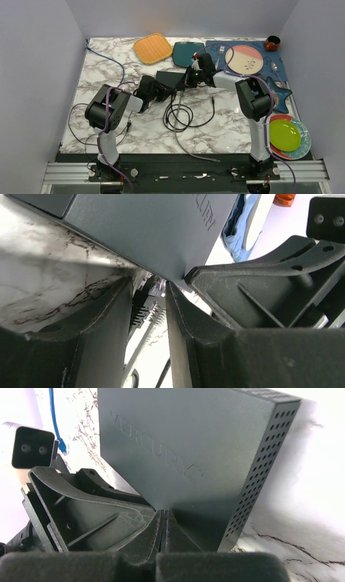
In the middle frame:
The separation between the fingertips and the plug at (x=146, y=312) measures 2.7 centimetres.
